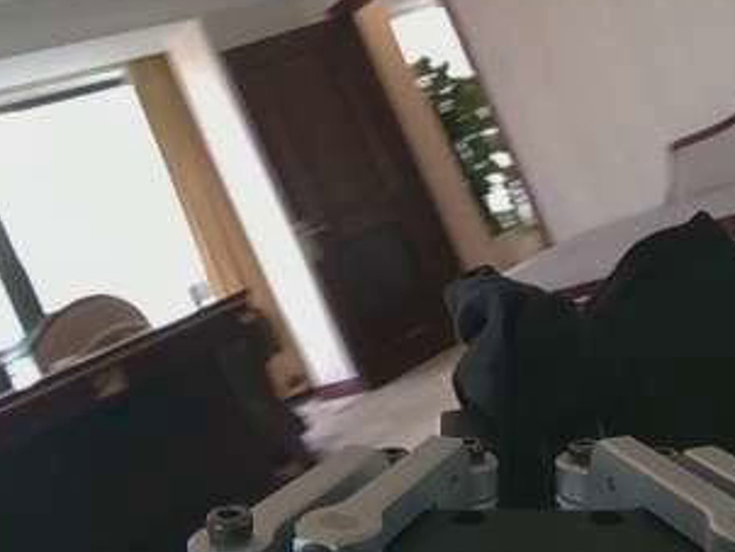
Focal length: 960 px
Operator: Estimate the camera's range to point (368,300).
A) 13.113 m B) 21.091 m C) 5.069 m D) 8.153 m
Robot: C
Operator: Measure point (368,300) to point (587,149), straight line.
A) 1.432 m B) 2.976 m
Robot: A
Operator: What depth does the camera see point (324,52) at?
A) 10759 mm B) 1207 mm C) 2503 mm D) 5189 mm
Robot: D
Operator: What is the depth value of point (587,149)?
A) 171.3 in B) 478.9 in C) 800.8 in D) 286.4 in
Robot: A
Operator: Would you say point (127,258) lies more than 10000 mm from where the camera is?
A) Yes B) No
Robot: B
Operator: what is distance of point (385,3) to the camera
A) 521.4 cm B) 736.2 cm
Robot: A
